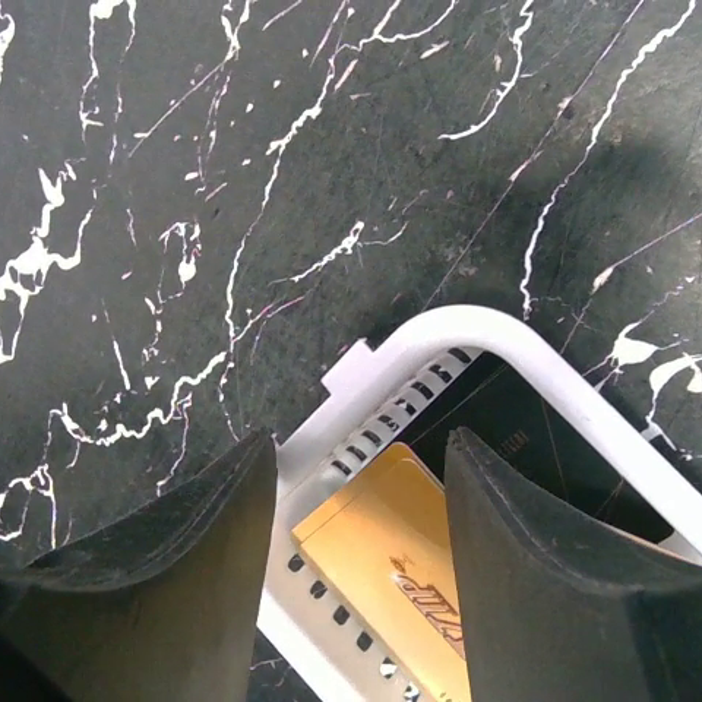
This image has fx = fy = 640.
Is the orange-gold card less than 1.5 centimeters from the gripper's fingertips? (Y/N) N
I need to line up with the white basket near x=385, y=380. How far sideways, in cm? right 0.6
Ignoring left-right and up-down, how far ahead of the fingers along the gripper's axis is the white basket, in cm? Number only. 0.5
